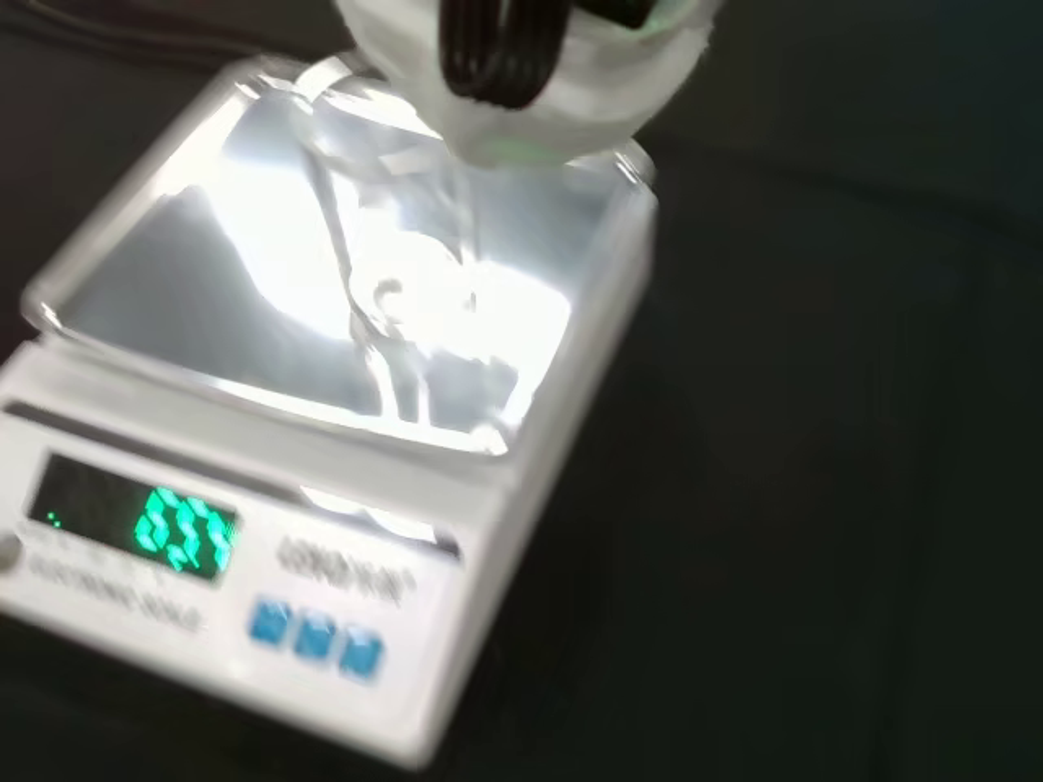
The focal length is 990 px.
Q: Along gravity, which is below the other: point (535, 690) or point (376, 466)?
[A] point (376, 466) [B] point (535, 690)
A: B
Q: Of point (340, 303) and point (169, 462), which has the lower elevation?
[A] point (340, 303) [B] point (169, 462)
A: B
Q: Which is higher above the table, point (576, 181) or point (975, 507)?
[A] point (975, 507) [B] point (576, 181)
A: B
